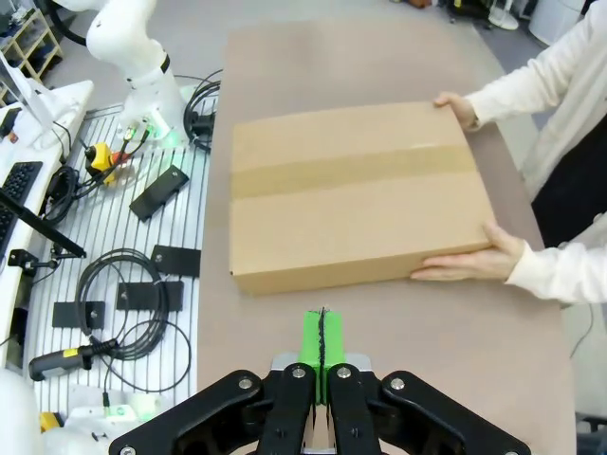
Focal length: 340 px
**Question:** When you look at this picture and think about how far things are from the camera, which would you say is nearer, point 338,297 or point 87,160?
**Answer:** point 338,297

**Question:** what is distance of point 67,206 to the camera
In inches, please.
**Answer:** 27.9

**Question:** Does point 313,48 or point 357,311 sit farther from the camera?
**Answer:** point 313,48

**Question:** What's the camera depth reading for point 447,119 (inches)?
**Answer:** 19.5

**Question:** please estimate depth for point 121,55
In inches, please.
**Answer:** 21.1

